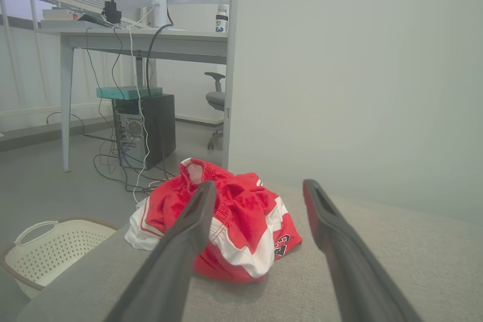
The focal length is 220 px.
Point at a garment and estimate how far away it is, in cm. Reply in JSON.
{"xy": [254, 235], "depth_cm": 26.1}
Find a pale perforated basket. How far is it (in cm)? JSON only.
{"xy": [35, 260], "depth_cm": 61.6}
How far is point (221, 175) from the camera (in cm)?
34.3
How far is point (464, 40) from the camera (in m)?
0.570
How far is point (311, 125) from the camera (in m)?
0.749
